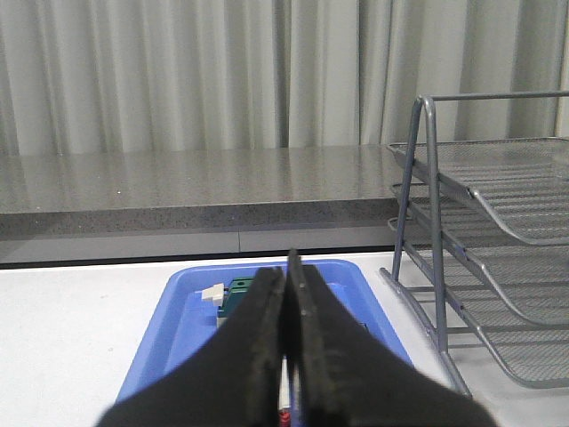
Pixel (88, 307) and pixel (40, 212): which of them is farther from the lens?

pixel (40, 212)

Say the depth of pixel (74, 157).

approx. 126cm

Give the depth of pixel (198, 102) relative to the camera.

approx. 133cm

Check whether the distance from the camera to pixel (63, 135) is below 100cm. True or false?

false

